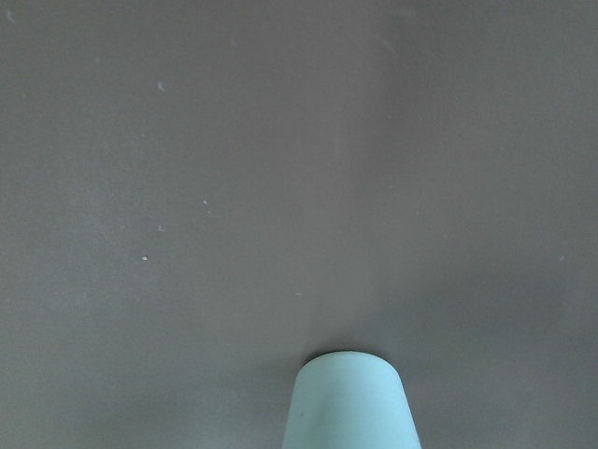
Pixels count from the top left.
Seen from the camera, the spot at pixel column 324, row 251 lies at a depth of 189mm.
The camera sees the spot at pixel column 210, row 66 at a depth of 140mm.
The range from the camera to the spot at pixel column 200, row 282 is 204mm.
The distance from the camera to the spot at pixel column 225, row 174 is 165mm.
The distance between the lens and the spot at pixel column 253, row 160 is 161mm.
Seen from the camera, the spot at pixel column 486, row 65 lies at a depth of 137mm.
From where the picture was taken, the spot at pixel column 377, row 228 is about 180mm away.
